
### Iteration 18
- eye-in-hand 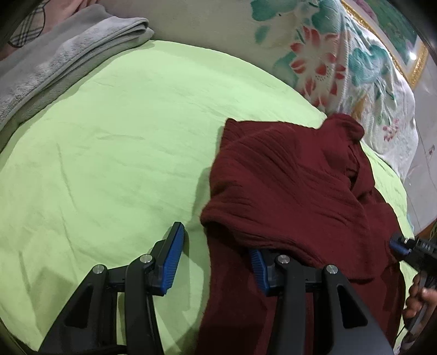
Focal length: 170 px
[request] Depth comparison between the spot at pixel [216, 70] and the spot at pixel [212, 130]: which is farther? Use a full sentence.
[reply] Of the spot at pixel [216, 70] and the spot at pixel [212, 130], the more remote from the camera is the spot at pixel [216, 70].
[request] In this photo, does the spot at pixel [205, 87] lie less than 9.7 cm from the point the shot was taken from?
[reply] No.

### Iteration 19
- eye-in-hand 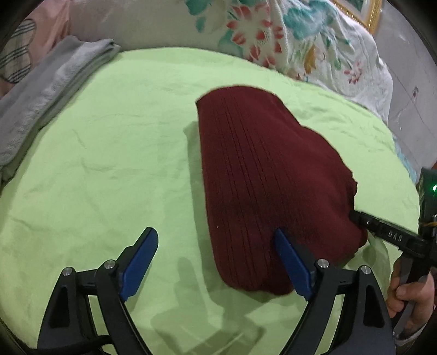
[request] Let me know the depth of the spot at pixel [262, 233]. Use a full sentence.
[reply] The camera is separated from the spot at pixel [262, 233] by 11.8 cm.
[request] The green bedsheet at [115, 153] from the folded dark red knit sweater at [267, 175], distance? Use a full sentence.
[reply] From the green bedsheet at [115, 153] to the folded dark red knit sweater at [267, 175] it is 19.5 cm.
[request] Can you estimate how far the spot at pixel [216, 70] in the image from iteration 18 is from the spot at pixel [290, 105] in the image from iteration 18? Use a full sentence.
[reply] The distance of the spot at pixel [290, 105] in the image from iteration 18 from the spot at pixel [216, 70] in the image from iteration 18 is about 17.4 cm.
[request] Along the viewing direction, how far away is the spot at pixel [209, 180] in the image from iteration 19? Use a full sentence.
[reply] The camera's distance to the spot at pixel [209, 180] in the image from iteration 19 comes out to 15.3 cm.
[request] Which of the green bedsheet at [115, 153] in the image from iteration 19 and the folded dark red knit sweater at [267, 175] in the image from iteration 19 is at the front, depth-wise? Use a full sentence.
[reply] Checking the green bedsheet at [115, 153] in the image from iteration 19 against the folded dark red knit sweater at [267, 175] in the image from iteration 19, the one with less depth is the folded dark red knit sweater.
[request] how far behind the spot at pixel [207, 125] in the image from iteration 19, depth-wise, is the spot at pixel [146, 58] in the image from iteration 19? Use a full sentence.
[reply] The spot at pixel [146, 58] in the image from iteration 19 is more remote from the camera than the spot at pixel [207, 125] in the image from iteration 19 by 16.2 cm.
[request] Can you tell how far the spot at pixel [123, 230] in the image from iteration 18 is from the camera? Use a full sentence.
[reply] The distance from the camera to the spot at pixel [123, 230] in the image from iteration 18 is 10.9 cm.
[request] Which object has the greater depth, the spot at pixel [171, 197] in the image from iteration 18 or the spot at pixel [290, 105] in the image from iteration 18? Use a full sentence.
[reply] Of the spot at pixel [171, 197] in the image from iteration 18 and the spot at pixel [290, 105] in the image from iteration 18, the one sitting further away is the spot at pixel [290, 105] in the image from iteration 18.
